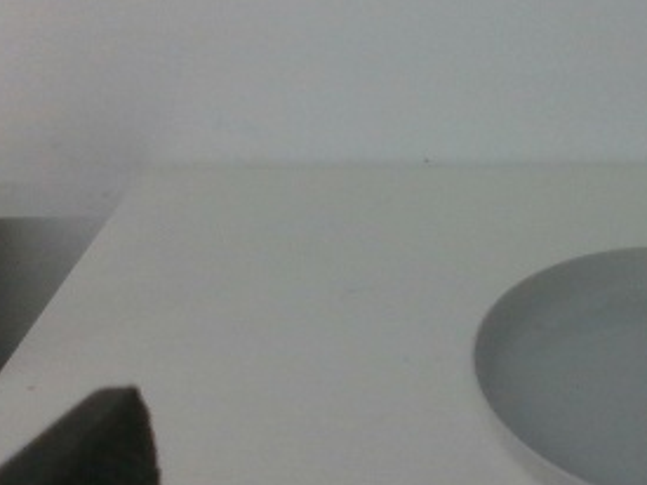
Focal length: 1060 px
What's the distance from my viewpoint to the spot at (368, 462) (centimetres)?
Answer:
39.5 centimetres
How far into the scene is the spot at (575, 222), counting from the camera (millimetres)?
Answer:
556 millimetres
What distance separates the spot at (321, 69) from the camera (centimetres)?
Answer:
62.4 centimetres
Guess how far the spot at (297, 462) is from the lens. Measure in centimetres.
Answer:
40.0 centimetres
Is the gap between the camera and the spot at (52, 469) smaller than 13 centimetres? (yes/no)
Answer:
Yes
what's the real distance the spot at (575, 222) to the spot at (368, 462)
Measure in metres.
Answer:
0.219 metres
